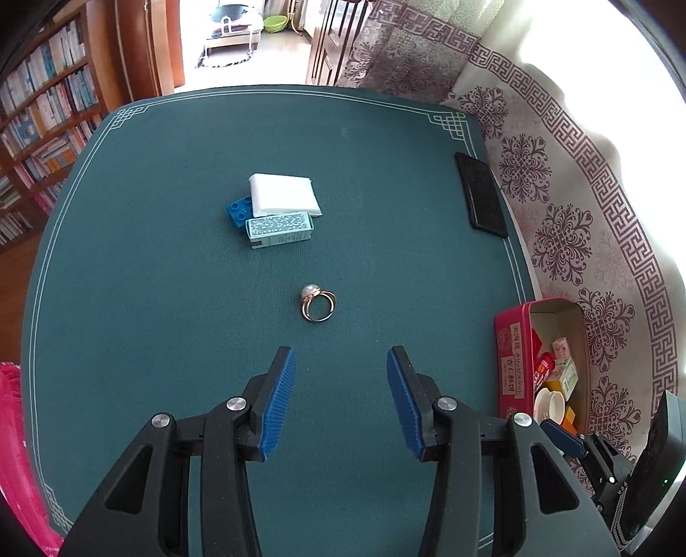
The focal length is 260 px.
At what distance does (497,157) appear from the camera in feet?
1.293

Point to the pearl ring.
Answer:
(317, 303)

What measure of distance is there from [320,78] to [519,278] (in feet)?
2.868

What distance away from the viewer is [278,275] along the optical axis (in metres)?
0.262

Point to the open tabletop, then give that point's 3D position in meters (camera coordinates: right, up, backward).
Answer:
(171, 342), at (-0.164, -0.056, -0.216)

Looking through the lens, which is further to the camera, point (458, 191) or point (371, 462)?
point (458, 191)

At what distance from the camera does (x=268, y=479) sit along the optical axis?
0.630 feet

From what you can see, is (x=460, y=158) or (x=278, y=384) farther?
(x=460, y=158)

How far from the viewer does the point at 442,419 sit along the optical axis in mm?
72

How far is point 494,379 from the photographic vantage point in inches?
10.73

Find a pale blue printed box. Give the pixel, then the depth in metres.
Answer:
(281,230), 0.252 metres

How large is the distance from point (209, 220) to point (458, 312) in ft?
1.017

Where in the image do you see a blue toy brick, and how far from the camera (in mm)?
[238, 211], 255 mm

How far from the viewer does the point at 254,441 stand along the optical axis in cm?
6.5

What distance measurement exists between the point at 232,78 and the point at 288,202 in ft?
7.634

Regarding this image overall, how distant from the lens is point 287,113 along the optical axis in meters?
0.349

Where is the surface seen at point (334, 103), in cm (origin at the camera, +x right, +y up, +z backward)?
(-0.8, 32.1, -38.0)

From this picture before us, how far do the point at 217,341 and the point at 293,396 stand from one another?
0.089 meters

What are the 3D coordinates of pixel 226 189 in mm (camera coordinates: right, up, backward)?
(-136, 117, -282)

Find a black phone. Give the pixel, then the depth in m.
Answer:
(482,201), 0.359 m

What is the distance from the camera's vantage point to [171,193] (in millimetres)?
266

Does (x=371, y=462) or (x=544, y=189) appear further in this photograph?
(x=544, y=189)
